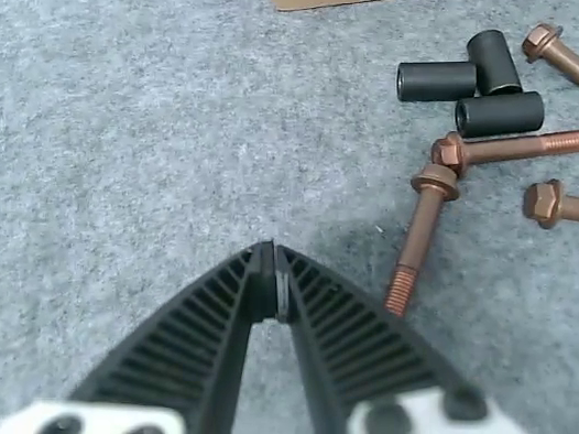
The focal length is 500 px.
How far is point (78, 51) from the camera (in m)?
0.275
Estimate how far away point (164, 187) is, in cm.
23.0
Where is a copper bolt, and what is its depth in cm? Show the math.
Location: (436, 181)
Edges: (387, 291), (444, 167)
Size in the image = √((444 − 387)² + (291 − 167)²) = 136 px
Real size ≈ 5.6 cm
Distance = focal length × real size ÷ size in the image = 500 × 5.6 ÷ 136 = 20.6 cm
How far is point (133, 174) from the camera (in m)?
0.235
